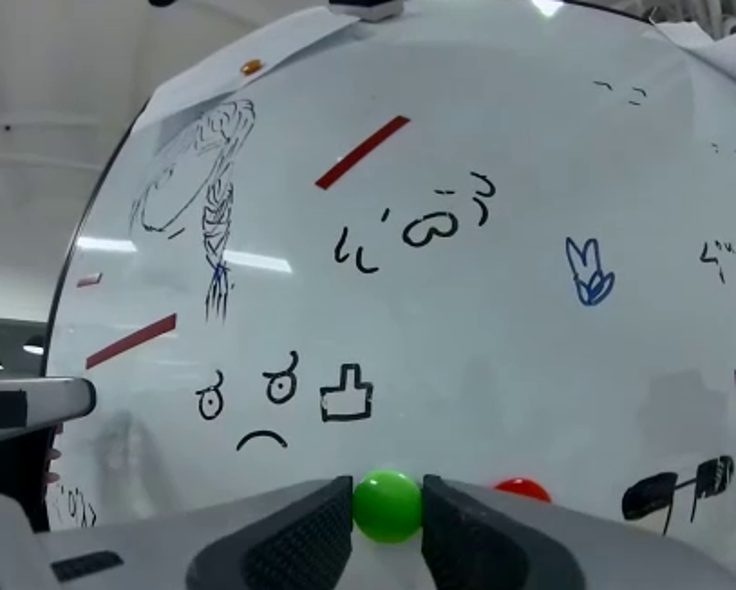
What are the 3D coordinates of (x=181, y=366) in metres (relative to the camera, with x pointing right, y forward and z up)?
(-0.112, 0.144, -0.039)

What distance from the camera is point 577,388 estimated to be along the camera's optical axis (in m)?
0.092

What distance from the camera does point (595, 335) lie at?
0.321ft

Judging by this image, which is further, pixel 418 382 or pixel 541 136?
pixel 541 136

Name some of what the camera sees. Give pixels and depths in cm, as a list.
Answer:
- red magnet (519, 487): 8.1 cm
- small green magnet (389, 504): 8.7 cm
- whiteboard (537, 312): 10.9 cm

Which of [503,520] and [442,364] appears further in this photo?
[442,364]

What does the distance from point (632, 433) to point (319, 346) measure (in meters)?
0.149

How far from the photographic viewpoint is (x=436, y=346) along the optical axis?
0.374 ft

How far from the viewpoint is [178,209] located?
207mm

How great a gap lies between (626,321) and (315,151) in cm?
21.2

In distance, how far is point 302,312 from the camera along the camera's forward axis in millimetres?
137

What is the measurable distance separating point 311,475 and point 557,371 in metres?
0.117

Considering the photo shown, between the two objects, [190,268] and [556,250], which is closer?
[556,250]

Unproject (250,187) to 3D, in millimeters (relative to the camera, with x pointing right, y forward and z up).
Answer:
(-84, 189, 78)

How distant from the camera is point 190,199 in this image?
20.6 cm

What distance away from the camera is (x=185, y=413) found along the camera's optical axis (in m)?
0.132

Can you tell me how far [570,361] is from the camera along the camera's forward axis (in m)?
0.097

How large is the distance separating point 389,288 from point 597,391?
0.347 feet
